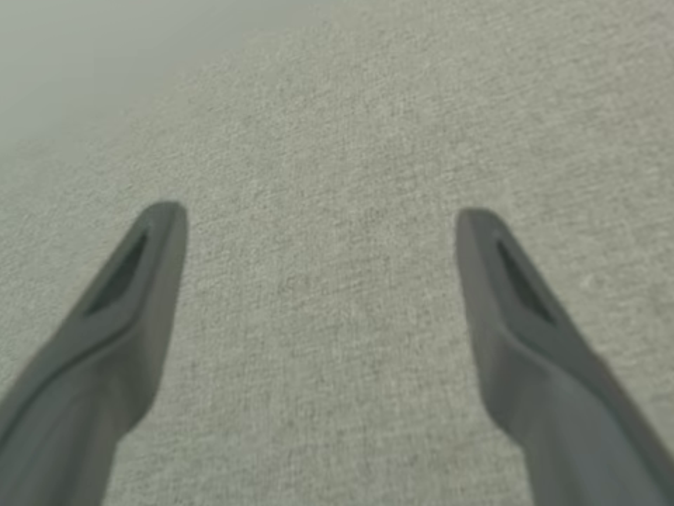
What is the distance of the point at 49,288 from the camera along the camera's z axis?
0.948 feet

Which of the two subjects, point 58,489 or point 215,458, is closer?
point 58,489

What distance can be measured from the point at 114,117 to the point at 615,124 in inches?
11.62

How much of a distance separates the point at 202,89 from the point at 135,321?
30.6cm

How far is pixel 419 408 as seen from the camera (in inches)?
6.90

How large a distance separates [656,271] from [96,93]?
72.8cm

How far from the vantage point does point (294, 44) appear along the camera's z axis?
348 millimetres

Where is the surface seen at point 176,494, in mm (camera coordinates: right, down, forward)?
(-45, 66, 194)

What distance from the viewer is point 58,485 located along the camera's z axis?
0.07m

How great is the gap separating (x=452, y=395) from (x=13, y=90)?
30.16 inches

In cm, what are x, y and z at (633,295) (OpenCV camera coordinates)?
(7.1, 1.0, 16.7)

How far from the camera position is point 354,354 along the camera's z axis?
7.62 inches

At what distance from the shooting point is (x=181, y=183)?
29.6 centimetres

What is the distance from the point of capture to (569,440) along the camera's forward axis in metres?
0.07

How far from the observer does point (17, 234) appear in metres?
0.34

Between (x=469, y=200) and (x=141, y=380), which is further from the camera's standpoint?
(x=469, y=200)

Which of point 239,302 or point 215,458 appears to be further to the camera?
point 239,302

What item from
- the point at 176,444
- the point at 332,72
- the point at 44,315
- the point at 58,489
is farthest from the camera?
the point at 332,72

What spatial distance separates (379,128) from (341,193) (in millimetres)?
33

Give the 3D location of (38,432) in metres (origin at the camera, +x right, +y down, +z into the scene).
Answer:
(-0.029, 0.017, 0.068)

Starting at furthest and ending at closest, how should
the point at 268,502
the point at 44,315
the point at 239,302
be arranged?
the point at 44,315 > the point at 239,302 > the point at 268,502

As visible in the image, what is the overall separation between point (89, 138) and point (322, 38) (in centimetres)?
15.5

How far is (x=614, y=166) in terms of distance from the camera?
0.19 meters
